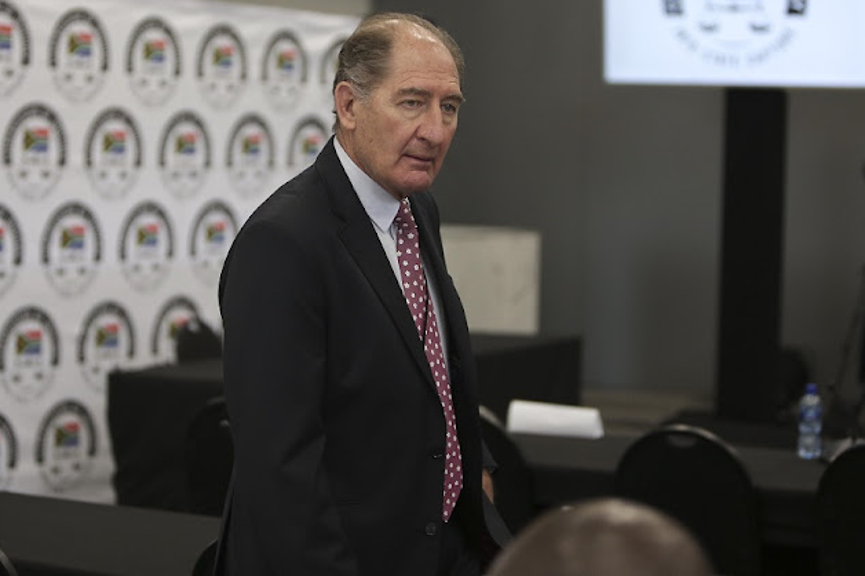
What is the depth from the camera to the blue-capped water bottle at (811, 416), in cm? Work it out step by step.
Opposite edges: (810, 383), (809, 459)
Actual size parallel to the image plane ≈ 22.8 cm
Size in pixels = √((810 - 809)² + (459 - 383)²) = 76 px
Focal length ≈ 3040 px
Distance = focal length × actual size / size in pixels = 3040 × 22.8 / 76 = 912.0 cm
